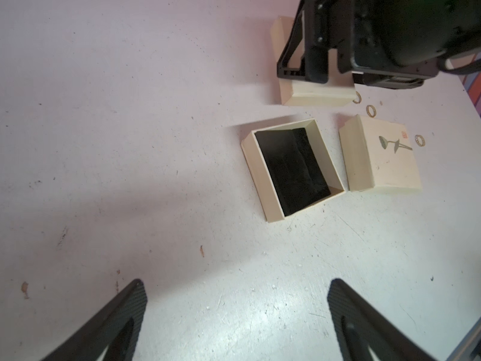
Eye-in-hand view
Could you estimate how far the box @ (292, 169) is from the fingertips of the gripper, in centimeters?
14.6

